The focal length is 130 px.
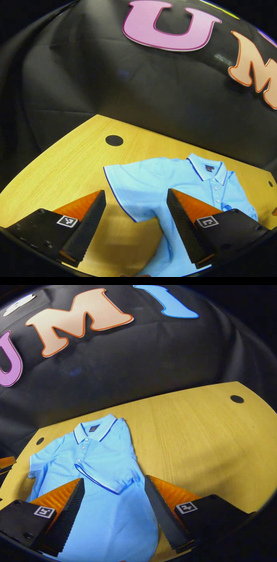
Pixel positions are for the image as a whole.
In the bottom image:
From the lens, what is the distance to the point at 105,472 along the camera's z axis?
0.762 feet

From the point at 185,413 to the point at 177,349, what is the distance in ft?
0.87

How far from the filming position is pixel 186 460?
0.22m

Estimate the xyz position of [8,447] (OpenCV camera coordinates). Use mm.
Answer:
(-837, 177, 450)

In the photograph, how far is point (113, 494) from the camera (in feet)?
0.64

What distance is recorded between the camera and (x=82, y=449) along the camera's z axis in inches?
12.86

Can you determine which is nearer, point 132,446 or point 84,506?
point 84,506

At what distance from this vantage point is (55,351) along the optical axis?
0.961 feet

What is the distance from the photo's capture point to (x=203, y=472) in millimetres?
188

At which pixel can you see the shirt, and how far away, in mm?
(112,516), 156 mm

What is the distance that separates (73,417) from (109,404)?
183 mm

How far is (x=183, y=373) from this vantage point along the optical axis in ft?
1.35

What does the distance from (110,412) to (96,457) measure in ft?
0.73

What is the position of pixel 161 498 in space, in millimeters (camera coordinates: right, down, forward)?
(25, 76, 91)

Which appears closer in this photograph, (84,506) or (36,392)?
(84,506)

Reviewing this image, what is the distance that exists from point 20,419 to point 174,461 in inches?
28.43

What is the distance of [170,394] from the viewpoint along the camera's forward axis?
1.428 ft

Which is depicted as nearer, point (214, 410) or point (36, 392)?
point (214, 410)
